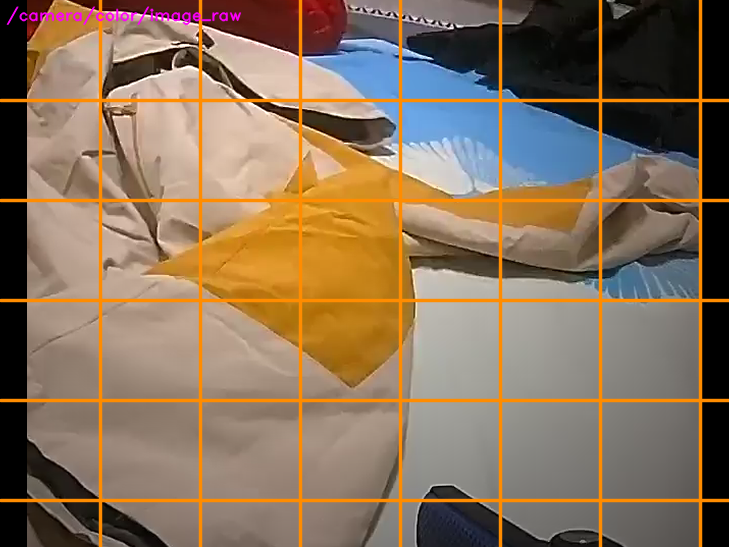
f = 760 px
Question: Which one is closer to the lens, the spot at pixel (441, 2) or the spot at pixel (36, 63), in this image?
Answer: the spot at pixel (36, 63)

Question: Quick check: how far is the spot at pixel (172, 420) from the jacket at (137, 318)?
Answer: 2.4 inches

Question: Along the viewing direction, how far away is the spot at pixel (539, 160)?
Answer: 37.3 inches

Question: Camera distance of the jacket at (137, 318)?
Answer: 14.8 inches

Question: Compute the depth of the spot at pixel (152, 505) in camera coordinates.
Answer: 11.6 inches

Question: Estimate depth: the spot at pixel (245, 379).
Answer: 14.9 inches

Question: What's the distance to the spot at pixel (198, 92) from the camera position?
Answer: 24.8 inches

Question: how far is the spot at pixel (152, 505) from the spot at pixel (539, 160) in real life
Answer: 30.0 inches

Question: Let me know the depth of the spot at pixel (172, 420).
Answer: 13.7 inches

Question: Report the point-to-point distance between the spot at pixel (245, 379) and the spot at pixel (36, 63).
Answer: 19.9 inches

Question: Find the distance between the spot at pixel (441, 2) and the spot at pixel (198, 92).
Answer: 42.0 inches

